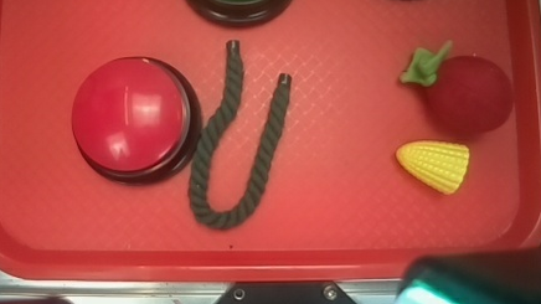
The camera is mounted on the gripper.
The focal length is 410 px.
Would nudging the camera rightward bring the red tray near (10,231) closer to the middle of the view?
no
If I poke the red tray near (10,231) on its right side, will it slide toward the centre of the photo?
no
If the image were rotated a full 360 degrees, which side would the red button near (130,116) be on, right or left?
left
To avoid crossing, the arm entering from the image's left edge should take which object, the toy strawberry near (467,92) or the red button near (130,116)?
the red button
